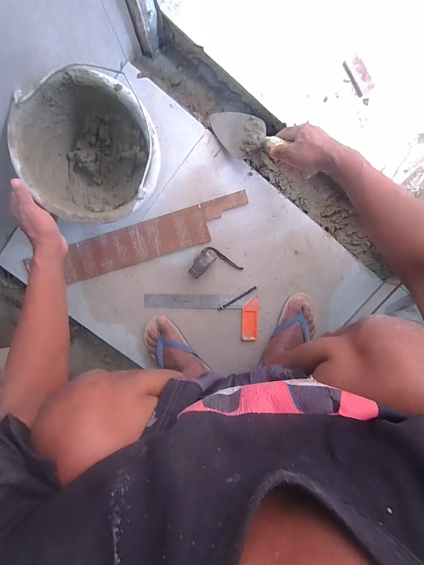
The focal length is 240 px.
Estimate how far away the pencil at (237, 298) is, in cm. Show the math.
Edge pixels: (218, 310), (257, 286)
True size across the view: about 12.2 cm
Size in the image = sqrt((257 - 218)^2 + (310 - 286)^2) = 46 px
Distance = focal length * true size / size in the image = 240 * 12.2 / 46 = 63.7 cm
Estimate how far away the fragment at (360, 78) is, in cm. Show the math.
Edge pixels: (349, 57), (367, 94)
True size across the view: about 8.7 cm
Size in the image = sqrt((367 - 349)^2 + (94 - 57)^2) = 41 px
Distance = focal length * true size / size in the image = 240 * 8.7 / 41 = 50.9 cm
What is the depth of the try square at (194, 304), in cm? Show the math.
Edge pixels: (145, 307), (258, 307)
True size across the view: about 30.6 cm
Size in the image = 258 - 145 = 113 px
Distance = focal length * true size / size in the image = 240 * 30.6 / 113 = 65.0 cm
